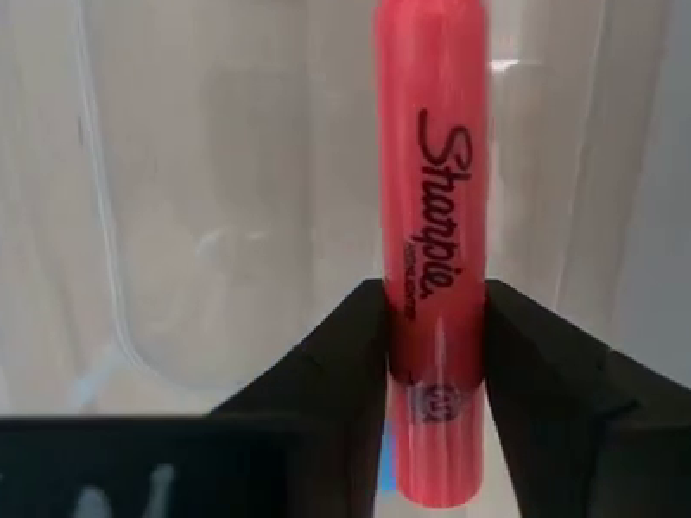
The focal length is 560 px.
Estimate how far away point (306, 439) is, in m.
0.044
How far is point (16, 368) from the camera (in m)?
0.156
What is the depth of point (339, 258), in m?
0.147
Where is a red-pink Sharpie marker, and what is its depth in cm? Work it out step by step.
Position in the image: (427, 225)
Opposite edges: (380, 202), (486, 202)
Span in the image = 486 - 380 = 106 px
True span ≈ 1.6 cm
Distance from the camera = focal length * true span / span in the image = 560 * 1.6 / 106 = 8.5 cm
